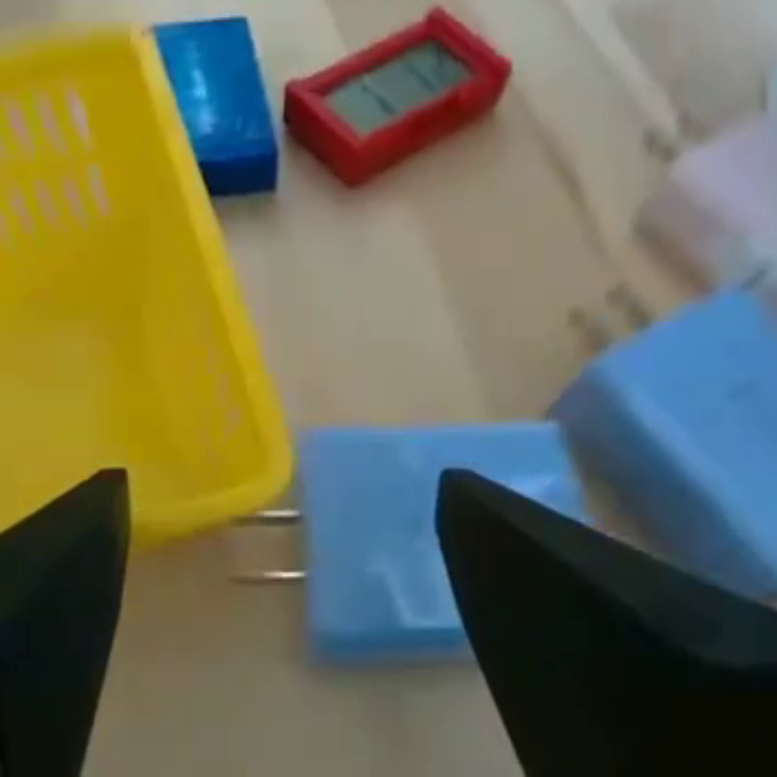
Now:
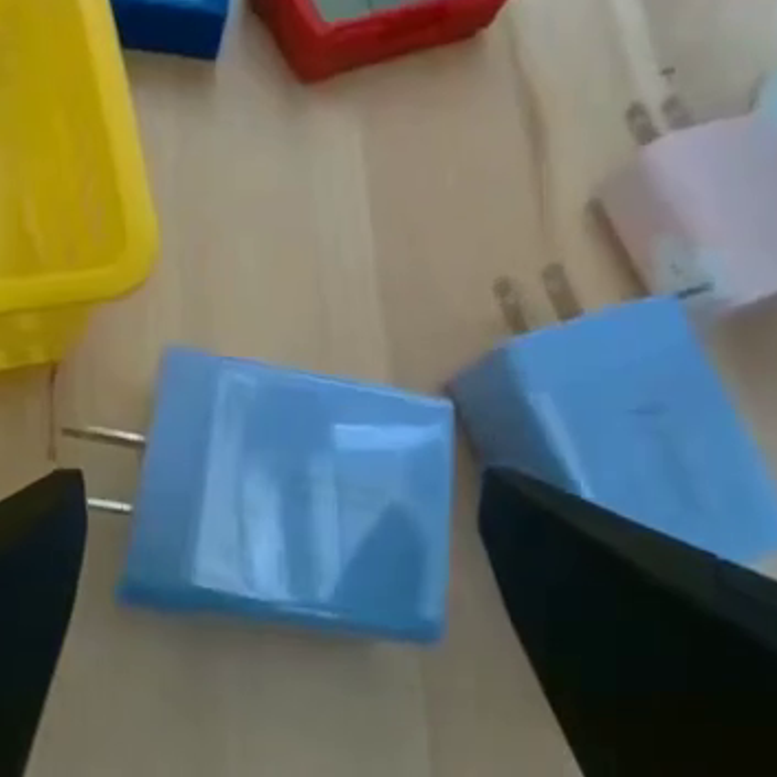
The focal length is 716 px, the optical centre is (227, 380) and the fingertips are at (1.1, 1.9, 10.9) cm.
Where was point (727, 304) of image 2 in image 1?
out of view
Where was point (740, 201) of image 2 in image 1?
[775, 188]
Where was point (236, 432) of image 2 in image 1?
[377, 491]
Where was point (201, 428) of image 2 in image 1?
[349, 495]
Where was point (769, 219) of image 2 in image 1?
out of view
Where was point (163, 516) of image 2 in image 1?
[338, 575]
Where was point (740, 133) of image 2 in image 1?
[757, 132]
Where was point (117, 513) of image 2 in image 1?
[294, 581]
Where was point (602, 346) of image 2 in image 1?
[682, 345]
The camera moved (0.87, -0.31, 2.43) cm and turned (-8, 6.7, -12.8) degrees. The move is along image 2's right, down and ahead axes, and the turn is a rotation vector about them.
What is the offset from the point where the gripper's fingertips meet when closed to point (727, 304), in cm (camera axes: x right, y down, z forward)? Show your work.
In image 1: out of view, so can't triangulate
Depth by eye ≈ 15.9 cm
Right of the camera = (x - centre x) * depth / focal length = (727 - 227) * 15.9 / 716 = 11.1 cm
Down from the camera = (y - centre y) * depth / focal length = (304 - 380) * 15.9 / 716 = -1.7 cm
From the fingertips = (right, down, depth) - fingertips = (11.1, -1.7, 15.9) - (1.1, 1.9, 10.9) = (10.0, -3.6, 5.0) cm
Would the fingertips close on that exact spot? no
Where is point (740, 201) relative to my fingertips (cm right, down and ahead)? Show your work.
In image 1: (775, 188)
Lens distortion: small
Corrected for the turn = (775, 188) rotated by (8, -6.7, 12.8) degrees = (706, 211)
Parallax in x = 706 - 740 = -34 px
Pixels from centre = 706 - 227 = 479 px
Depth = (focal length * move right - pixels from centre * move ahead) / parallax = (716 * 0.87 - 479 * 2.43) / (-34) = (622.92 - 1163.97) / (-34) = -541.05 / (-34) = 15.9 cm
Right of the camera ≈ 11.6 cm
Down from the camera ≈ -4.0 cm
From the fingertips = (right, down, depth) - fingertips = (11.6, -4.0, 15.9) - (1.1, 1.9, 10.9) = (10.5, -5.9, 5.0) cm
Would the fingertips close on that exact spot? no
